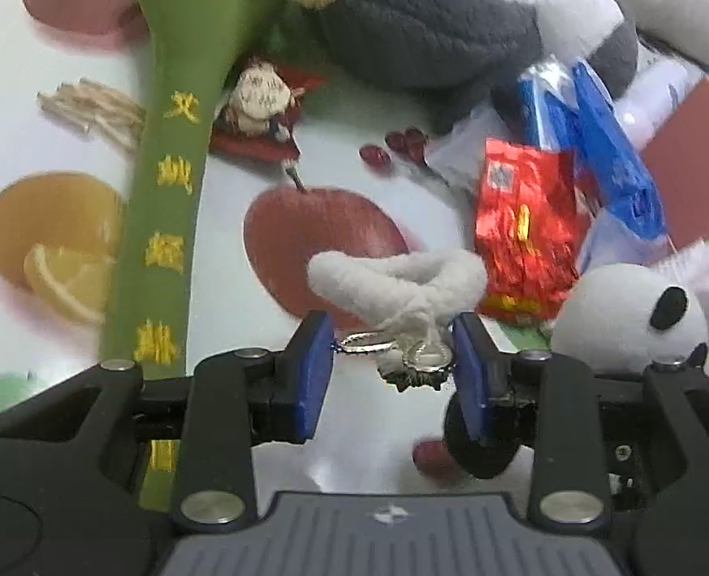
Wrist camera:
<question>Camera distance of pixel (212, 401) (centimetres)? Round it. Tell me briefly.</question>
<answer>Pixel (212, 401) is at a depth of 9 centimetres.</answer>
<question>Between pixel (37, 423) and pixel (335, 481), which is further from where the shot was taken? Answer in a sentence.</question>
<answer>Between pixel (335, 481) and pixel (37, 423), the greater distance from the camera belongs to pixel (335, 481).</answer>
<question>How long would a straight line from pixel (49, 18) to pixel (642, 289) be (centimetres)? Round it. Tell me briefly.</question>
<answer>Pixel (49, 18) and pixel (642, 289) are 33 centimetres apart.</answer>
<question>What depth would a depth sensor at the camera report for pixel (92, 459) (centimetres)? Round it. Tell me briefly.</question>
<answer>The photo places pixel (92, 459) at a depth of 7 centimetres.</answer>
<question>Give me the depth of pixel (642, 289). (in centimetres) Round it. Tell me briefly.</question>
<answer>The camera is separated from pixel (642, 289) by 19 centimetres.</answer>
